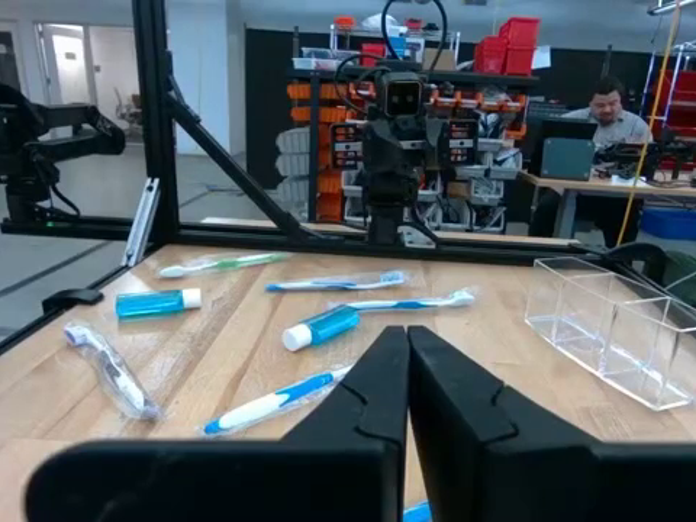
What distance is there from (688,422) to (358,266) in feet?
1.466

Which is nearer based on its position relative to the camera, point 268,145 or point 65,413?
point 65,413

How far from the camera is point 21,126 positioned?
72.1 centimetres

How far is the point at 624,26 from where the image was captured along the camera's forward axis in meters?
4.315

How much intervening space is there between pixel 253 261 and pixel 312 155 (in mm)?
2145

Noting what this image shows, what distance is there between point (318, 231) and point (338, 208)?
204.2 centimetres

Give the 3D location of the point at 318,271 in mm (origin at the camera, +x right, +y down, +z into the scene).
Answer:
(-43, 16, 688)

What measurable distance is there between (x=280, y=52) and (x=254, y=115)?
616 millimetres

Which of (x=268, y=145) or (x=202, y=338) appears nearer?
(x=202, y=338)

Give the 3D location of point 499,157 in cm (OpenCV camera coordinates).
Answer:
(73.2, -50.0, 224.2)

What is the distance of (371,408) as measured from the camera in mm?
66

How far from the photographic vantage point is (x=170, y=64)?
2.289 ft

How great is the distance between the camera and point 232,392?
40.1 cm

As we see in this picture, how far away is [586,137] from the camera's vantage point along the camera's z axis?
2137 millimetres

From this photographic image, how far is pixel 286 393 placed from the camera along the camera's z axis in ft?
1.255

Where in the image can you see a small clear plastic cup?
(625, 344)

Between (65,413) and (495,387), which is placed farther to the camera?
(65,413)

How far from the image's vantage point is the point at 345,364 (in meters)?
0.452
